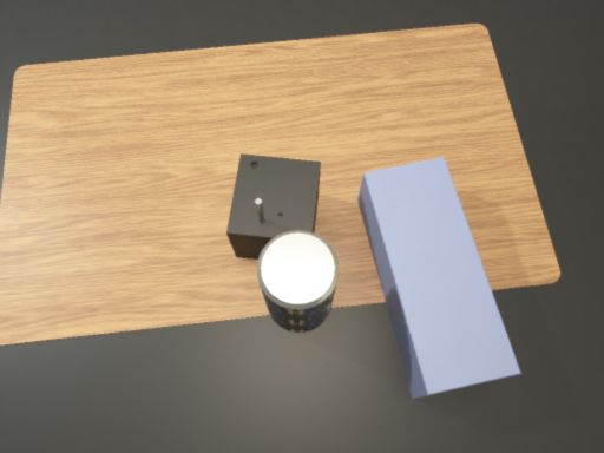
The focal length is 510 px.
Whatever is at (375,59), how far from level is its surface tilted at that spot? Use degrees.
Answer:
0
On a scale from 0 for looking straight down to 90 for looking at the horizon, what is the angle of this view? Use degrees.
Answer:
21
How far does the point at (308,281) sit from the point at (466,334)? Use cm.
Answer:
15.1
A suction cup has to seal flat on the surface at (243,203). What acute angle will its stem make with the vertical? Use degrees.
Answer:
0
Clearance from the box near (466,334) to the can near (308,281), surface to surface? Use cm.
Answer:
5.2
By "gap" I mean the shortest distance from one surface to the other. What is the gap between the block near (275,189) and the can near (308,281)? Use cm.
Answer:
0.5
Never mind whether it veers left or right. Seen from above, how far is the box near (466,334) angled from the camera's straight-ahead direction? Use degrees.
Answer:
12
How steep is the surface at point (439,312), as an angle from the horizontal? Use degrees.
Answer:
0
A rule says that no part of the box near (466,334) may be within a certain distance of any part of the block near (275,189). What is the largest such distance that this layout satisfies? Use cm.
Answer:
4.2
